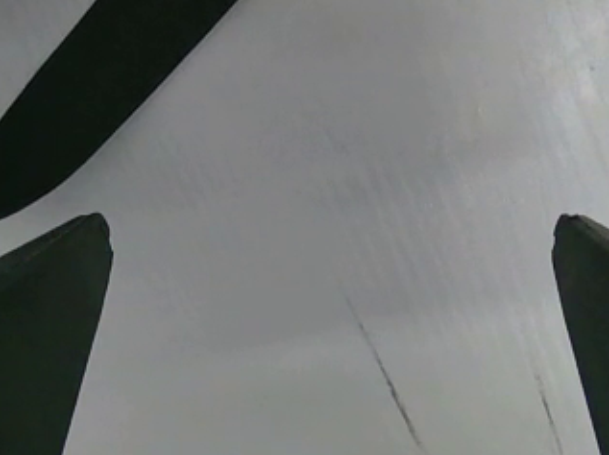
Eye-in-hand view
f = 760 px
[request] Estimate the distance between the camera and the point at [442, 361]. Answer in a sentence.
[reply] The estimated depth of the point at [442, 361] from the camera is 22.0 cm.
[request] Estimate the distance between the camera and the point at [364, 71]. Answer in a sentence.
[reply] The estimated depth of the point at [364, 71] from the camera is 18.0 cm.
[request] Estimate the distance between the camera and the point at [45, 187]. Answer in a sentence.
[reply] The estimated depth of the point at [45, 187] from the camera is 20.1 cm.
[request] Estimate the distance between the camera and the point at [18, 35]. Answer in a sentence.
[reply] The estimated depth of the point at [18, 35] from the camera is 18.5 cm.
[request] Estimate the distance between the camera and the point at [148, 139]. Answer in a sentence.
[reply] The estimated depth of the point at [148, 139] from the camera is 19.5 cm.
